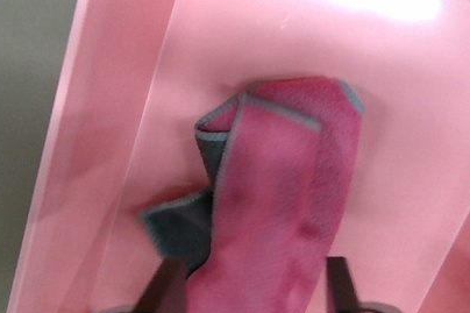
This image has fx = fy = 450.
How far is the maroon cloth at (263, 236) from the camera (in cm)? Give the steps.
Actual size ≈ 7.6 cm
Endpoints: (212, 227), (330, 249)
Size in pixels = √((330 − 212)² + (249 − 227)²) = 120 px
Distance = focal length × actual size / size in pixels = 450 × 7.6 / 120 = 28.5 cm
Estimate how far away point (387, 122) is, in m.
0.282
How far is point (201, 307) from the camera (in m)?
0.269
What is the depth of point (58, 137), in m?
0.188
